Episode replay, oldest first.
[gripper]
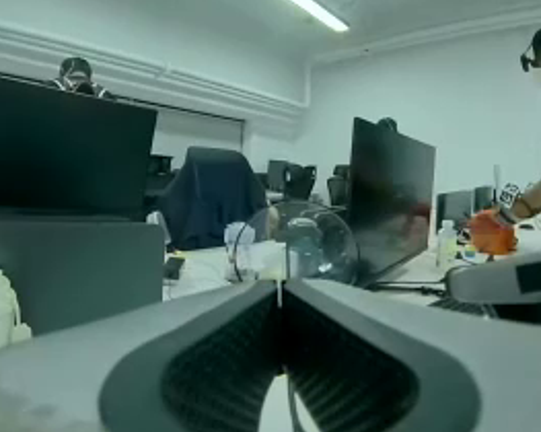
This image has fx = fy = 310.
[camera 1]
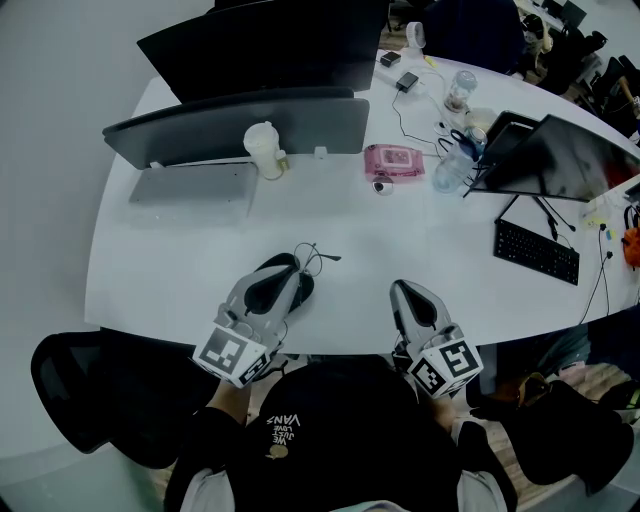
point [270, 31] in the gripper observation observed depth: 13 feet.
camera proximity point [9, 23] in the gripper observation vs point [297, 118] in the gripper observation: Point [9, 23] in the gripper observation.
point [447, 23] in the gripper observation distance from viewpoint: 9 feet.
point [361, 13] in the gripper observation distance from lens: 11 feet.
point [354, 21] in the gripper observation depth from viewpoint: 12 feet.
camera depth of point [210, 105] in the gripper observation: 12 feet.
